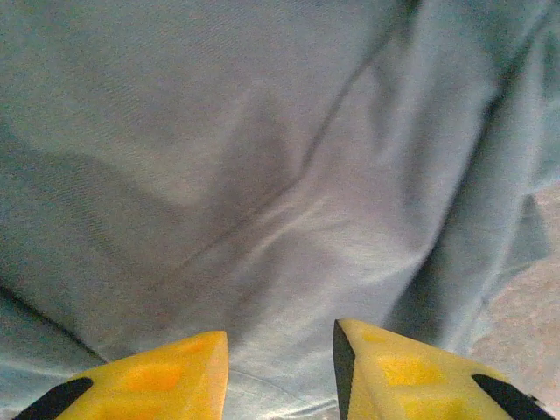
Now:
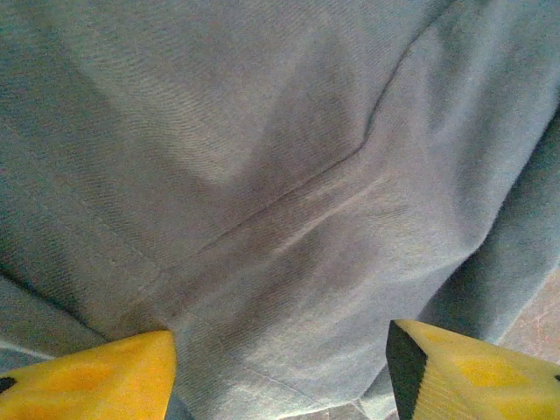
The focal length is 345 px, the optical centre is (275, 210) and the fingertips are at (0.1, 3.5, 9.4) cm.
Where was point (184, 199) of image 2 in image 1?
[159, 228]
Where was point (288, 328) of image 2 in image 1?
[261, 332]
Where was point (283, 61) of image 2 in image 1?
[227, 116]
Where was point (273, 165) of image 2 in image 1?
[229, 196]
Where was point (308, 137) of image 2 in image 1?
[257, 174]
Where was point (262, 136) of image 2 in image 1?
[216, 174]
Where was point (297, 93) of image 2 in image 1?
[242, 138]
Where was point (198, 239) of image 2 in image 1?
[174, 260]
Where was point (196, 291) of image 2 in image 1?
[177, 306]
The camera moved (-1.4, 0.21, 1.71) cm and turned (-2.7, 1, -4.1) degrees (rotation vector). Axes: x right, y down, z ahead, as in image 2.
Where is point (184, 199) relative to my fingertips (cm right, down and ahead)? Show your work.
Match in image 1: (159, 228)
Lens distortion: small
Without the rotation = (159, 228) rotated by (2.7, -1, 4.1) degrees = (152, 203)
Disparity in x = 152 - 184 = -32 px
Pixels from centre = 152 - 275 = -123 px
Depth = (focal length * move right - pixels from centre * move ahead) / disparity = (345 * (-1.4) - (-123) * 1.71) / (-32) = (-483 - (-210.33)) / (-32) = -272.67 / (-32) = 8.5 cm
Right of the camera = (x - centre x) * depth / focal length = (184 - 275) * 8.5 / 345 = -2.2 cm
Down from the camera = (y - centre y) * depth / focal length = (199 - 210) * 8.5 / 345 = -0.3 cm
From the fingertips = (right, down, depth) - fingertips = (-2.2, -0.3, 8.5) - (0.1, 3.5, 9.4) = (-2.3, -3.8, -0.9) cm
Would closing now pinch that exact spot? no
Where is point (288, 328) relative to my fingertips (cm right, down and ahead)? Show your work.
Match in image 1: (261, 332)
Lens distortion: small
Without the rotation = (261, 332) rotated by (2.7, -1, 4.1) degrees = (247, 313)
Disparity in x = 247 - 288 = -41 px
Pixels from centre = 247 - 275 = -28 px
Depth = (focal length * move right - pixels from centre * move ahead) / disparity = (345 * (-1.4) - (-28) * 1.71) / (-41) = (-483 - (-47.88)) / (-41) = -435.12 / (-41) = 10.6 cm
Right of the camera = (x - centre x) * depth / focal length = (288 - 275) * 10.6 / 345 = 0.4 cm
Down from the camera = (y - centre y) * depth / focal length = (328 - 210) * 10.6 / 345 = 3.6 cm
From the fingertips = (right, down, depth) - fingertips = (0.4, 3.6, 10.6) - (0.1, 3.5, 9.4) = (0.3, 0.1, 1.2) cm
Would closing now pinch that exact spot? maybe
